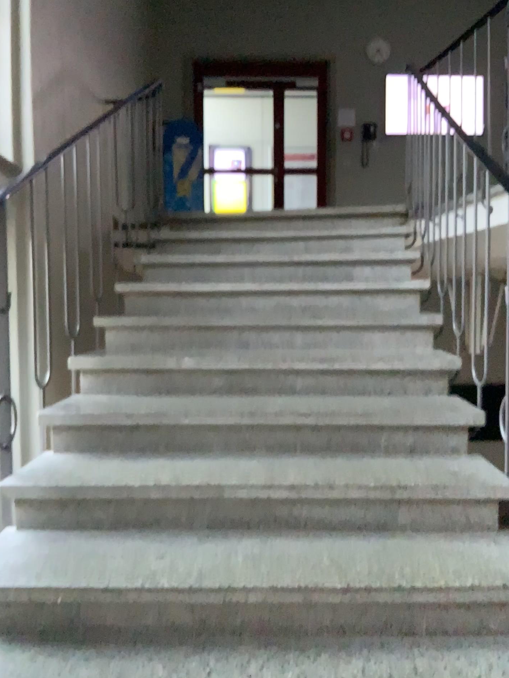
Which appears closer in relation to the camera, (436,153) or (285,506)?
(285,506)

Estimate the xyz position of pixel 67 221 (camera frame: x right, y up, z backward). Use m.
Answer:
(-1.02, 0.65, -3.14)

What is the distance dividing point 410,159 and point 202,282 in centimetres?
126

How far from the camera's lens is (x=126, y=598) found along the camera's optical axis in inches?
61.1

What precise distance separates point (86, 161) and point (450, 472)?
244 centimetres

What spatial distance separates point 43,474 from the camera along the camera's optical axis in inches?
74.9

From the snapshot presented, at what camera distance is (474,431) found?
2.17 meters

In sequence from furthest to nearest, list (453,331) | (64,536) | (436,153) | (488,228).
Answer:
1. (436,153)
2. (453,331)
3. (488,228)
4. (64,536)

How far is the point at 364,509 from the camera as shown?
183cm

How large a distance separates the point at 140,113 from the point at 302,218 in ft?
3.92

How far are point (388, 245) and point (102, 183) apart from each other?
5.38 feet

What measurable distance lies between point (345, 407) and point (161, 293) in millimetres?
1326

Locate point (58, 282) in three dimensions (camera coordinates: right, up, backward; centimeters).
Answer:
(-107, 31, -315)

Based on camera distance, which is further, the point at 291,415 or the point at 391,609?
the point at 291,415

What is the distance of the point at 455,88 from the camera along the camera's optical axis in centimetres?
344

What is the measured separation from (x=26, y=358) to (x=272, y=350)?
101 cm

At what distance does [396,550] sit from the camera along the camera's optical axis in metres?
1.67

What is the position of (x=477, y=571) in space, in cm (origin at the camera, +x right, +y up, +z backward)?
(60, -63, -156)

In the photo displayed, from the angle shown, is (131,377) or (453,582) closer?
(453,582)

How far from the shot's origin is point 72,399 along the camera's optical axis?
2270 millimetres

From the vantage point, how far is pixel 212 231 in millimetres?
3640

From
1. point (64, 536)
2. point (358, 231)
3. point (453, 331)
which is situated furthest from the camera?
point (358, 231)

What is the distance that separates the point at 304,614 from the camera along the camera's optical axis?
5.09 feet
